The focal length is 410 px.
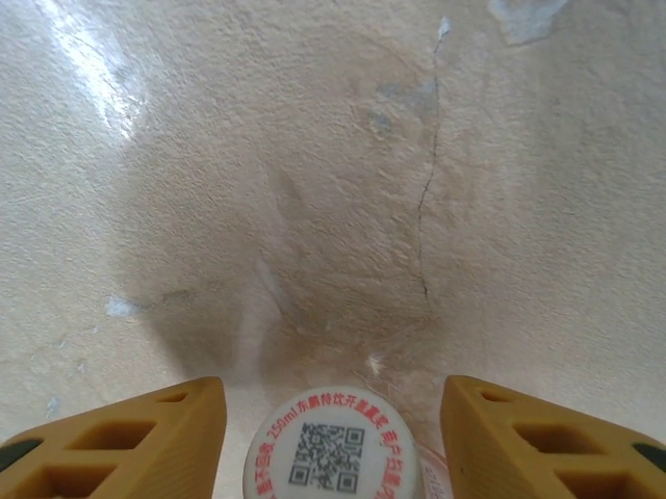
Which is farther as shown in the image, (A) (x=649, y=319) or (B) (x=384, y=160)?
(A) (x=649, y=319)

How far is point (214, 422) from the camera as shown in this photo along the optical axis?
0.283ft

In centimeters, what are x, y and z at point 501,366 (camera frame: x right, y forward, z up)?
(4.2, 10.0, -2.9)

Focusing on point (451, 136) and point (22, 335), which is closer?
point (451, 136)

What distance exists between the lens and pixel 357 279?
0.080 metres

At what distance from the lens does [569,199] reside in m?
0.071

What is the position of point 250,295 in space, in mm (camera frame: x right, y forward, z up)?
(-16, 82, -10)

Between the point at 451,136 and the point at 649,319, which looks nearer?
the point at 451,136

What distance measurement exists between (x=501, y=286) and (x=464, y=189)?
0.026 m

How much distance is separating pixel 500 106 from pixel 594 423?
5.5cm

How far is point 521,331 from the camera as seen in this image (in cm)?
9.2

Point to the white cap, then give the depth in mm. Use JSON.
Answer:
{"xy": [332, 449], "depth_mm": 96}

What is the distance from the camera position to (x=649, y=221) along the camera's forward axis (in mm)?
75

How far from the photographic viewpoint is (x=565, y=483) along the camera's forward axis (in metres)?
0.059

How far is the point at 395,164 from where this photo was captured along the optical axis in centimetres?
6.6

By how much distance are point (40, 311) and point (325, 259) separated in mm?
59

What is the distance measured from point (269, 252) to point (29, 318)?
0.053m

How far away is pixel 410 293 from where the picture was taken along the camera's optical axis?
83mm
